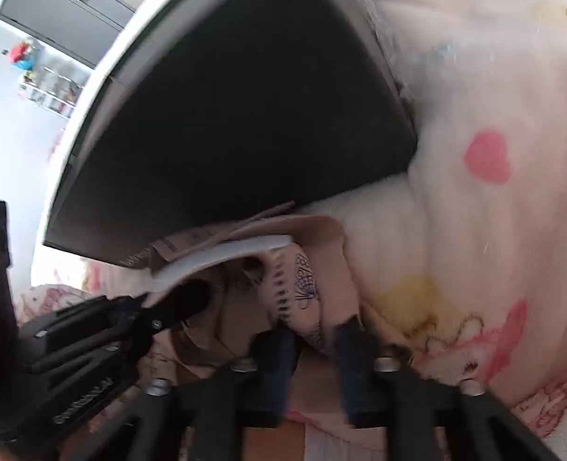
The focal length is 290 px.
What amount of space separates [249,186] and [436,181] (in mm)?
77

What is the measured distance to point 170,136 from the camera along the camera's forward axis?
0.299ft

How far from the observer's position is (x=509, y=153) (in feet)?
0.265

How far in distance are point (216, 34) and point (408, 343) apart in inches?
4.71

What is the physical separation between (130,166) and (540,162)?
0.157m

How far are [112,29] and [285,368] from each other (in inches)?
116.50

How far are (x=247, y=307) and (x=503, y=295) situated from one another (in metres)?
0.118

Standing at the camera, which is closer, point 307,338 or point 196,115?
point 196,115

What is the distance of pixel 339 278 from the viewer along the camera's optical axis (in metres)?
0.112

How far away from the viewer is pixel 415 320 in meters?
0.099

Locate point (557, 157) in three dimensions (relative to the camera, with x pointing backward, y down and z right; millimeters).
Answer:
(-68, -28, 98)

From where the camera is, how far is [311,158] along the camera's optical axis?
107 millimetres

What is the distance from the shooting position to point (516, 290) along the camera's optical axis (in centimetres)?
7.6

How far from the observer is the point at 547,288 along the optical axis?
6.9cm

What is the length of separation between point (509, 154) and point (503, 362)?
7.8 cm

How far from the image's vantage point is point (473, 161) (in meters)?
0.090

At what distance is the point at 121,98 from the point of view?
0.243ft

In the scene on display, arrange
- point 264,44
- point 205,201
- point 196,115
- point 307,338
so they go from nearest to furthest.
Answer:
point 264,44 → point 196,115 → point 307,338 → point 205,201

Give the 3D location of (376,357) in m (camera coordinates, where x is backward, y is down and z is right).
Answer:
(-0.081, 0.039, 0.028)

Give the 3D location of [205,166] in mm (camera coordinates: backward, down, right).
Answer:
(-109, -25, -31)

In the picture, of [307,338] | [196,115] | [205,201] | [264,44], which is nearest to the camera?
[264,44]

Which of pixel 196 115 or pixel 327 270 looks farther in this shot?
pixel 327 270

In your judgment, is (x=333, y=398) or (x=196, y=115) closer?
(x=196, y=115)
